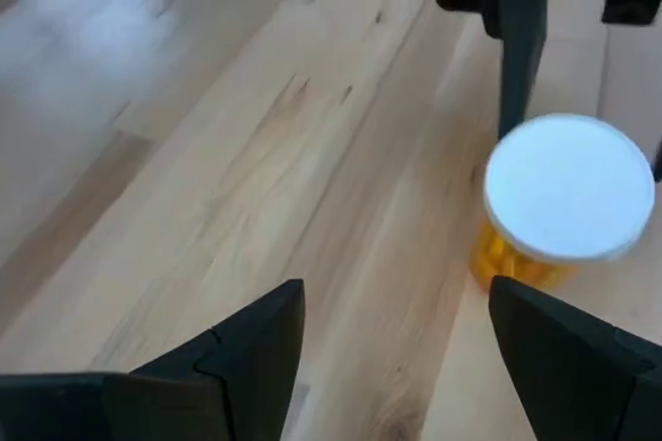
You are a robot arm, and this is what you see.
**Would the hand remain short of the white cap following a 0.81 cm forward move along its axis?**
yes

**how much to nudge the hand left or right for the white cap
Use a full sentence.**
The left/right displacement of the white cap relative to the tool tip is 5.2 cm to the right.

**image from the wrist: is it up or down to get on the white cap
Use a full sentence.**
To point right at the white cap, the image-frame shift for the gripper is up.

